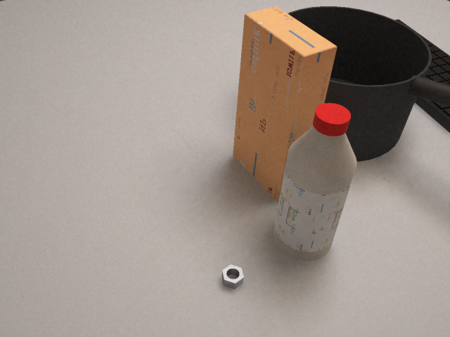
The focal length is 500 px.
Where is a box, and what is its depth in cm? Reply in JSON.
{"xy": [278, 91], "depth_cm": 49.1}
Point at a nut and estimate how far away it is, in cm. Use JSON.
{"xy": [234, 272], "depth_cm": 48.9}
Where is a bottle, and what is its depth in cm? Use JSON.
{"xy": [315, 185], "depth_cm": 43.7}
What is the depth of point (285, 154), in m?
0.519
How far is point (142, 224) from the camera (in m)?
0.534
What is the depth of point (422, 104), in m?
0.716
